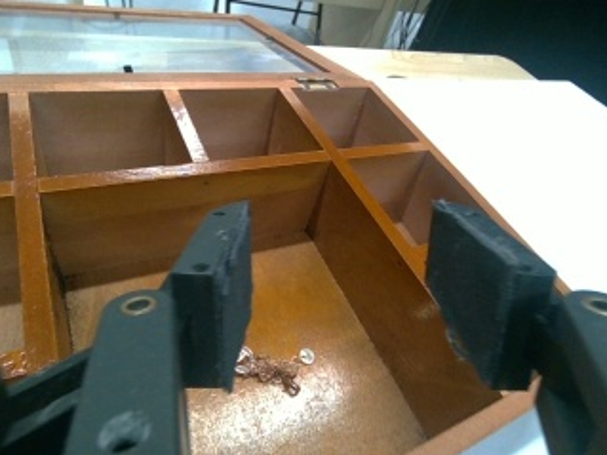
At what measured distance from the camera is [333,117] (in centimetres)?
25.8

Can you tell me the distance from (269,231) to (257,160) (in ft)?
0.144

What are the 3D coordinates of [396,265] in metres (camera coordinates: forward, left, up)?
(0.166, -0.037, -0.015)

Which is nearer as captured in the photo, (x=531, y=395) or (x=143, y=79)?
(x=531, y=395)

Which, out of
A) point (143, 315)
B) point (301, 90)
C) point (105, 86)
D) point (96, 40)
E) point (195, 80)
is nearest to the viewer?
point (143, 315)

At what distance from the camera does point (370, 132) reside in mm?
260

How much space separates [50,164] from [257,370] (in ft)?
0.464

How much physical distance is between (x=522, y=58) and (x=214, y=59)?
1148 mm

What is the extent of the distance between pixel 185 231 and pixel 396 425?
12.0cm

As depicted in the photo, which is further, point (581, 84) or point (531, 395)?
point (581, 84)

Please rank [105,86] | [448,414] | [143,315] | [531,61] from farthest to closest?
[531,61], [105,86], [448,414], [143,315]

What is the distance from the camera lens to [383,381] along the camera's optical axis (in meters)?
0.177

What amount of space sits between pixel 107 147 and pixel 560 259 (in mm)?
284

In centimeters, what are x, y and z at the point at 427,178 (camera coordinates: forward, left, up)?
(22.7, -6.8, 2.7)

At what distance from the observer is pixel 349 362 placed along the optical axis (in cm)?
18.0

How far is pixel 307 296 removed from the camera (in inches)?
7.80

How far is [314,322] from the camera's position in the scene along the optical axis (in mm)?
189

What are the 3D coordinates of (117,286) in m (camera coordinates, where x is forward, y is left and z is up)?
(0.177, 0.081, -0.026)

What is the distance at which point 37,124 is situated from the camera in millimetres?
184

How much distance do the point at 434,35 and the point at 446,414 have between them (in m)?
1.431

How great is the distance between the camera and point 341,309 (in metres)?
0.198

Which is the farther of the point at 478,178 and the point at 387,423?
the point at 478,178

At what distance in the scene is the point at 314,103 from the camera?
0.800ft
